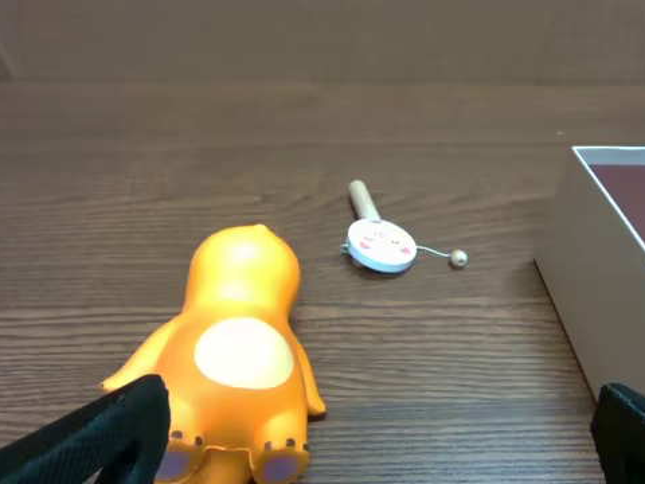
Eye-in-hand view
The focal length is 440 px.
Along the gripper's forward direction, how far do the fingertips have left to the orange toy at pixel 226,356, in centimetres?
6.0 centimetres
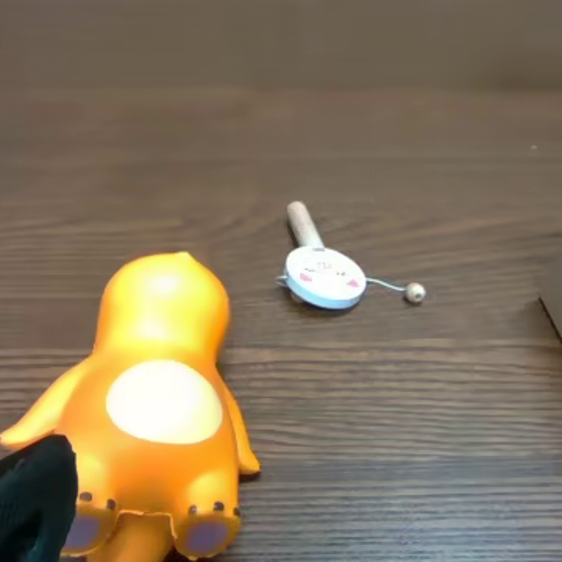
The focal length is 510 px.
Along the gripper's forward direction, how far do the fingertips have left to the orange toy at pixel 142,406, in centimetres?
6.0 centimetres
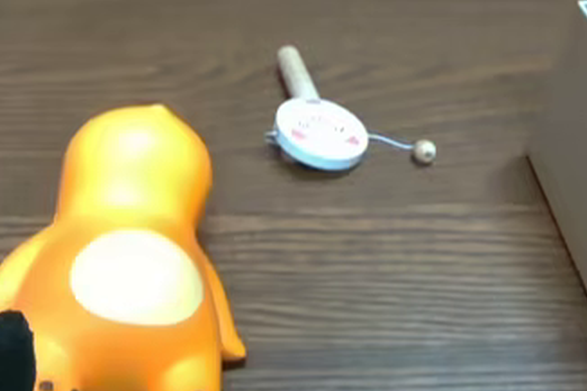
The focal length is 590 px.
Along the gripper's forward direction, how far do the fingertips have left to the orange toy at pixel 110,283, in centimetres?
6.0 centimetres
